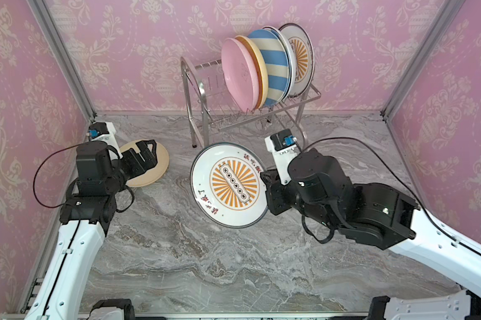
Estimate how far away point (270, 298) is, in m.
0.809
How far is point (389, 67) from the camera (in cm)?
110.9
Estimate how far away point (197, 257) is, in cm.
88.1
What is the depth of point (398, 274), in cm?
84.7
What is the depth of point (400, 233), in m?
0.405
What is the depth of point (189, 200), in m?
0.997
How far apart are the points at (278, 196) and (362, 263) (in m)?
0.488
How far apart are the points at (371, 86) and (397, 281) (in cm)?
68.3
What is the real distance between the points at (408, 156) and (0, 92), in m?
1.317
